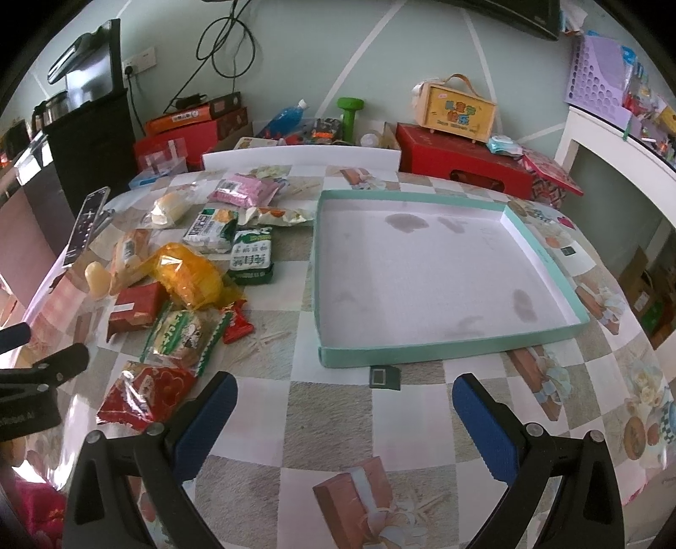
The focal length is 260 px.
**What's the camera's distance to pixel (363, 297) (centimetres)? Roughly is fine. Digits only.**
24

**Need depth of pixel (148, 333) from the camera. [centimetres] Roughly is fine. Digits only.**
21

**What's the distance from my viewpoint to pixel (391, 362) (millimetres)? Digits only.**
196

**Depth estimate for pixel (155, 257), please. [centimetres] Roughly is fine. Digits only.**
20

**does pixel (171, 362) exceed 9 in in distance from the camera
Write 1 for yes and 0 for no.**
0

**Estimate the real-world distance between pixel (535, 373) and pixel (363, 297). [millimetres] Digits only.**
187

